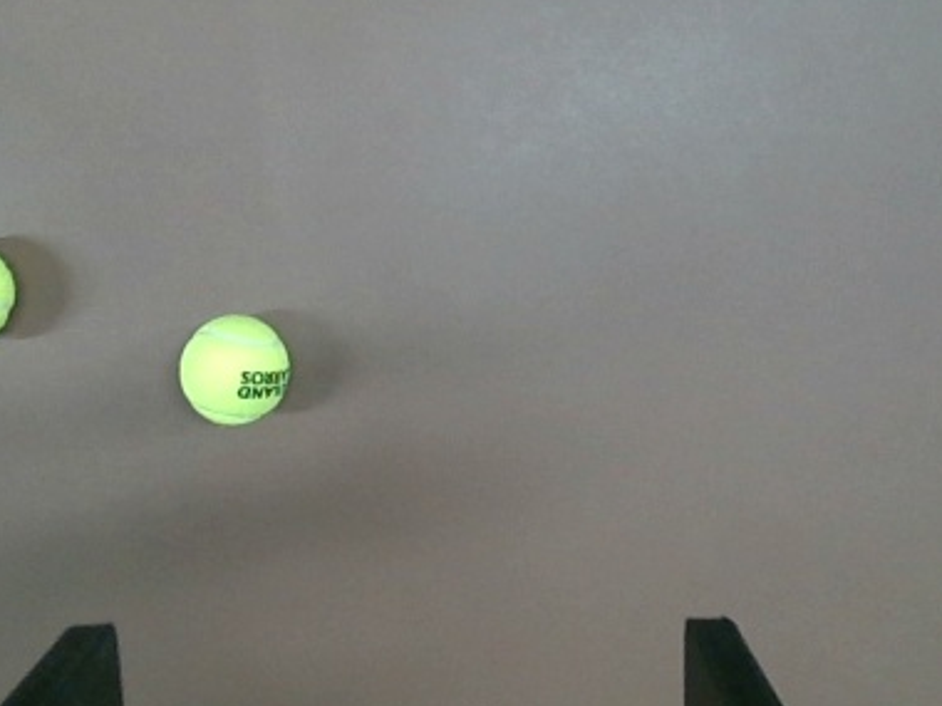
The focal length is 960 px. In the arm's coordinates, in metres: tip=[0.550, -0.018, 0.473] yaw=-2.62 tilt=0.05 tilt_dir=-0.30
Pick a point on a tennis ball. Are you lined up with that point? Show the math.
Tennis ball: at (231, 360)
Going straight down, the gripper lands at: (468, 321)
Offset right in the image ≈ -0.143 m
Offset up in the image ≈ -0.017 m
Image right, in the arm's axes = (cos(yaw), sin(yaw)) = (cos(-2.62), sin(-2.62)) = (-0.867, -0.498)
Image up, in the arm's axes = (-sin(yaw), cos(yaw)) = (0.498, -0.867)
Move = offset right × image right + offset up × image up = -0.143 × (-0.867, -0.498) + (-0.017) × (0.498, -0.867) = (0.116, 0.086) m
Target = tip + move = (0.550, -0.018) + (0.116, 0.086) = (0.666, 0.068) m
Length of the move = √(0.116² + 0.086²) = 0.144 m
Lined up (within 0.02 m)? 0.144 ≥ 0.02, so no
